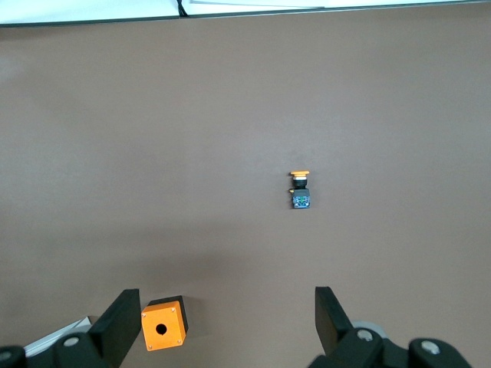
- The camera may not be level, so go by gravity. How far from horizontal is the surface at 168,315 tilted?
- 2°.
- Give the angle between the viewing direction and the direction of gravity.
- 1°.
